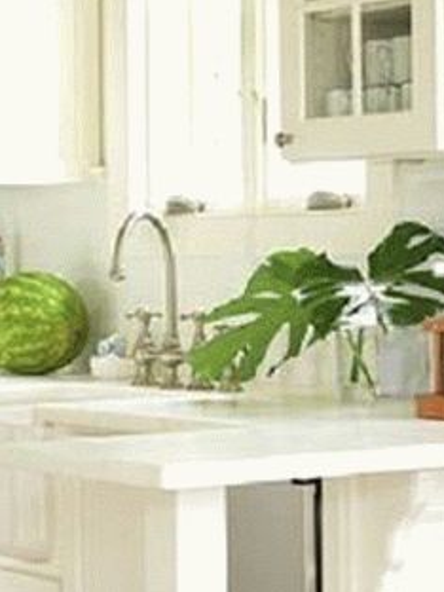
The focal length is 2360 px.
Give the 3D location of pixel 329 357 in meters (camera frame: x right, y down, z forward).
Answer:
(0.22, 0.13, 4.81)

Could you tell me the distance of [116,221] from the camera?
18.3 feet

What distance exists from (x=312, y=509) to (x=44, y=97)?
2.22 metres

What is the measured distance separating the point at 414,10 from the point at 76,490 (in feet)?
3.46

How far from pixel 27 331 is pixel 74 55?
0.68m

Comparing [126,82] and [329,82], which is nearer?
[329,82]

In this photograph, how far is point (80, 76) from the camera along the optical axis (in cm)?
567

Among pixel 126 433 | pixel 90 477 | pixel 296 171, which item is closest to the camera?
pixel 90 477

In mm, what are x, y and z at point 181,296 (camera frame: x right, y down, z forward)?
(-92, 2, 5351)

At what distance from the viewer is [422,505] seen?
11.7ft

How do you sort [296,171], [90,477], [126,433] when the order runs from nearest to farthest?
[90,477], [126,433], [296,171]

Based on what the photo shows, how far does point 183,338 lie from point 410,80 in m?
1.36

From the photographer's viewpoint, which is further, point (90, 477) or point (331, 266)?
point (331, 266)

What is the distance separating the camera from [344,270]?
4310 millimetres

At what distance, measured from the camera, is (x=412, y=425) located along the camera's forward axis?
12.6 feet

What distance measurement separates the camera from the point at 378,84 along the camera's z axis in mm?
4174

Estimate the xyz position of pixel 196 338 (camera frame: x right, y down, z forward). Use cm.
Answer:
(-6, 9, 522)

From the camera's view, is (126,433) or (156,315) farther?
(156,315)

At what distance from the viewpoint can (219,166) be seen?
5.32 meters

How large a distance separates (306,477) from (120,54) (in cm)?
237

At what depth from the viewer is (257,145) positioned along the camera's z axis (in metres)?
5.12

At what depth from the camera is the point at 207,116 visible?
5331mm

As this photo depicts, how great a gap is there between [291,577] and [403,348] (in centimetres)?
98
